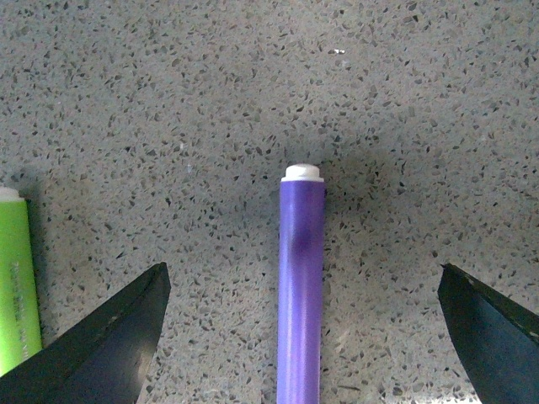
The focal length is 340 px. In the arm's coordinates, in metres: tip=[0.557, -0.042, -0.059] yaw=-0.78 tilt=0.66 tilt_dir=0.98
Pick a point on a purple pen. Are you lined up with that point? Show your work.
Purple pen: pixel (301, 185)
Going straight down, the gripper lands at: (300, 273)
Offset right in the picture ≈ 0.000 m
Offset up in the picture ≈ 0.030 m
Picture right, in the arm's axes = (cos(yaw), sin(yaw)) = (cos(-0.78), sin(-0.78)) = (0.711, -0.703)
Picture up, in the arm's axes = (-sin(yaw), cos(yaw)) = (0.703, 0.711)
Move = offset right × picture right + offset up × picture up = 0.000 × (0.711, -0.703) + 0.030 × (0.703, 0.711) = (0.021, 0.021) m
New position = tip + move = (0.557, -0.042) + (0.021, 0.021) = (0.578, -0.021) m
Distance to move = √(0.021² + 0.021²) = 0.030 m
Lined up (within 0.02 m)? 0.030 ≥ 0.02, so no
